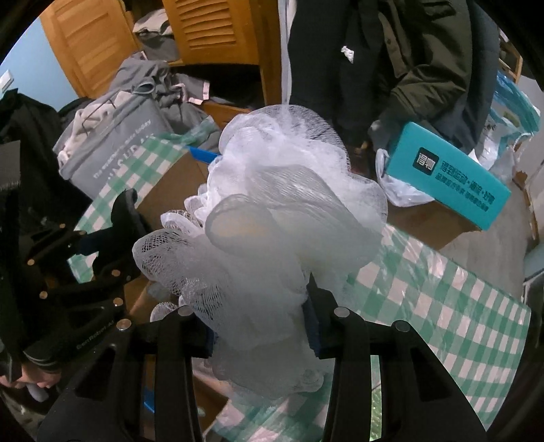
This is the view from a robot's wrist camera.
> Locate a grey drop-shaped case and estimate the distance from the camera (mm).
No grey drop-shaped case in view.
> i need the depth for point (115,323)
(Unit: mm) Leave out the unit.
90
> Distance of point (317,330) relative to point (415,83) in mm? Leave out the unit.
467
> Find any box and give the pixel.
(170,184)
